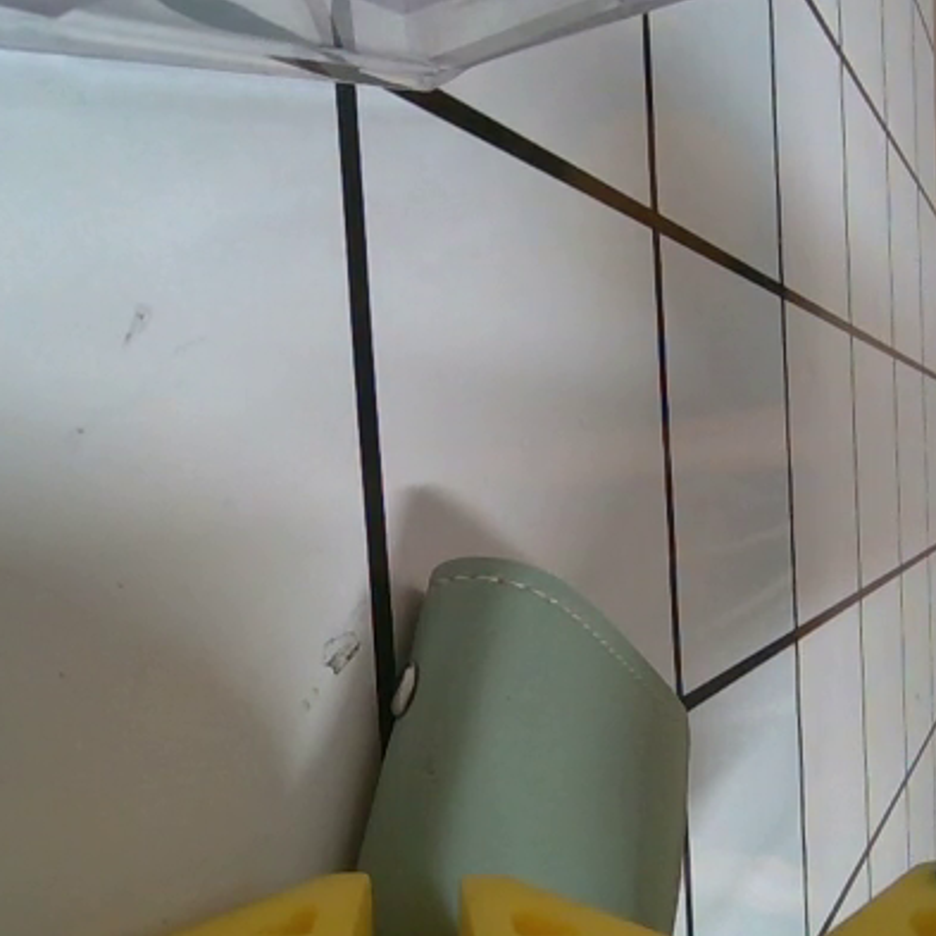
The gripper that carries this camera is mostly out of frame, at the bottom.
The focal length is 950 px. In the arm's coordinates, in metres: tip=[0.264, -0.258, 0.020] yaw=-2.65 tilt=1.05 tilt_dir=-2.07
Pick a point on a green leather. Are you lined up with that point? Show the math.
Green leather: pixel (534, 765)
Where the gripper would land, going straight down: (409, 916)
Offset right in the picture ≈ 0.020 m
Offset up in the picture ≈ 0.013 m
Picture right, in the arm's axes = (cos(yaw), sin(yaw)) = (cos(-2.65), sin(-2.65)) = (-0.882, -0.472)
Picture up, in the arm's axes = (-sin(yaw), cos(yaw)) = (0.472, -0.882)
Move = offset right * picture right + offset up * picture up = 0.020 * (-0.882, -0.472) + 0.013 * (0.472, -0.882) = (-0.012, -0.021) m
Goal = tip + move = (0.264, -0.258) + (-0.012, -0.021) = (0.252, -0.279) m
Length of the move = sqrt((-0.012)^2 + (-0.021)^2) = 0.024 m
Lined up (within 0.02 m)? 0.024 >= 0.02, so no
